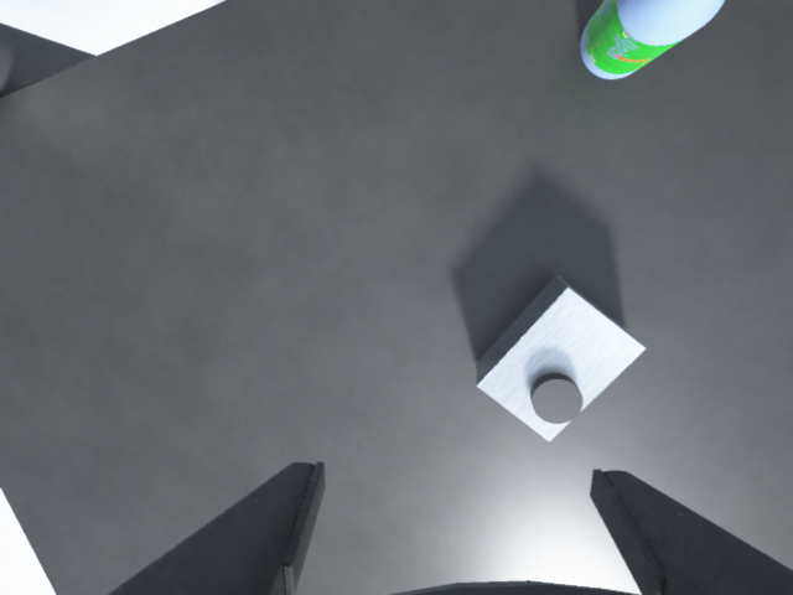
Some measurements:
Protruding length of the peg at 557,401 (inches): 0.4
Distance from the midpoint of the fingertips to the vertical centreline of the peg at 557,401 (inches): 4.4
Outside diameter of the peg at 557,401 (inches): 1.4
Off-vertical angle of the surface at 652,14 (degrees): 22
